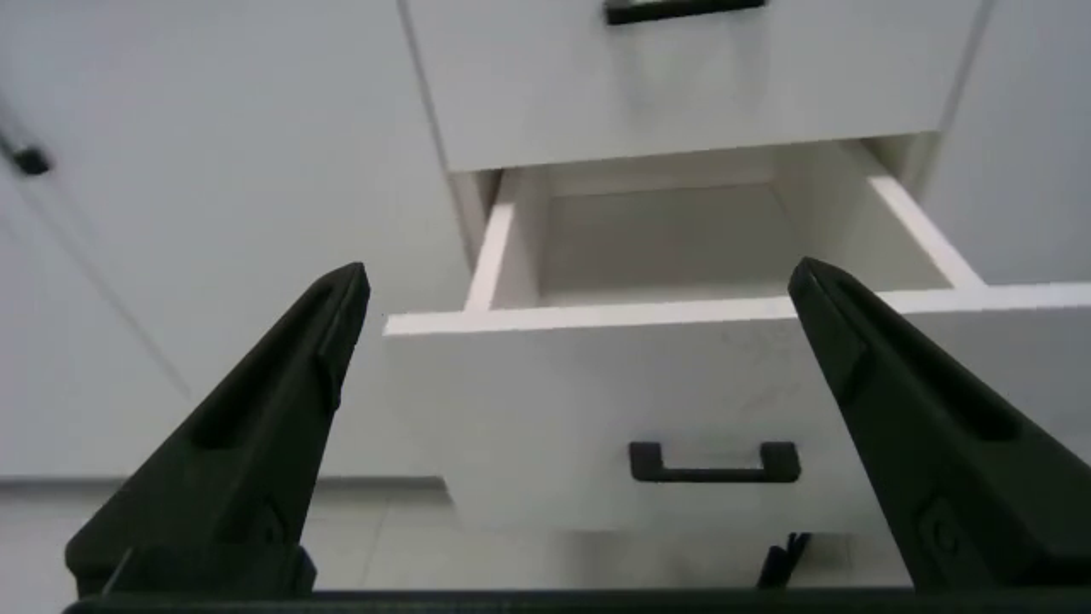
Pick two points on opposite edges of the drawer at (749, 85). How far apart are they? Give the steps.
Actual span ≈ 36.9 cm
Opposite edges: (427, 85), (953, 85)
Span in the image = 953 − 427 = 526 px
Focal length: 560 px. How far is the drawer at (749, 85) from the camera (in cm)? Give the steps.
Distance = focal length × actual span / span in the image = 560 × 36.9 / 526 = 39.3 cm
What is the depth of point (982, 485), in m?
0.074
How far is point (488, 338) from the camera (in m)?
0.307
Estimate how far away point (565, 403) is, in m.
0.335
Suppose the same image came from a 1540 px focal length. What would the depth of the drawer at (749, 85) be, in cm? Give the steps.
Distance = focal length × actual span / span in the image = 1540 × 36.9 / 526 = 108.0 cm
